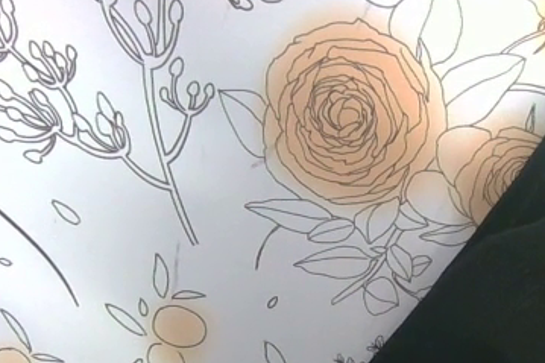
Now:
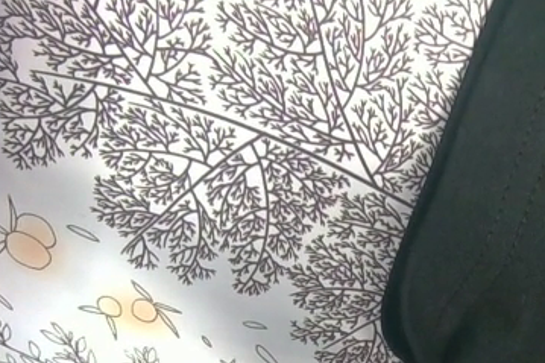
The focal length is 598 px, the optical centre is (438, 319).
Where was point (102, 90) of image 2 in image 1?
out of view
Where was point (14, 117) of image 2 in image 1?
out of view
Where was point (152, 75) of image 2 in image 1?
out of view
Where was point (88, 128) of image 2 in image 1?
out of view
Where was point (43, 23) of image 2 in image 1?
out of view
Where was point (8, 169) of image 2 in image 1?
out of view
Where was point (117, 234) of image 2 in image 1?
out of view
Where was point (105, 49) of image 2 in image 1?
out of view
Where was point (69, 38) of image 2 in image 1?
out of view
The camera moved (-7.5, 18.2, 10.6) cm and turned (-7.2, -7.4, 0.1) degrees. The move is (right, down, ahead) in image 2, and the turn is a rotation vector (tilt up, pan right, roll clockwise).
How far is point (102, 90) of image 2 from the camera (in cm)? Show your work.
In image 1: out of view, so can't triangulate
Estimated depth ≈ 12.6 cm
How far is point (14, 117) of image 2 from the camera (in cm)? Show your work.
In image 1: out of view, so can't triangulate
Estimated depth ≈ 13.0 cm
